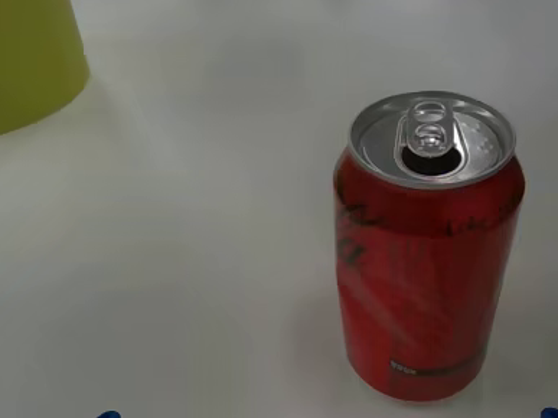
true width of the can = 6.3cm.
the can tip-to-tip length = 13.0cm.
the can observed depth = 18.5cm.
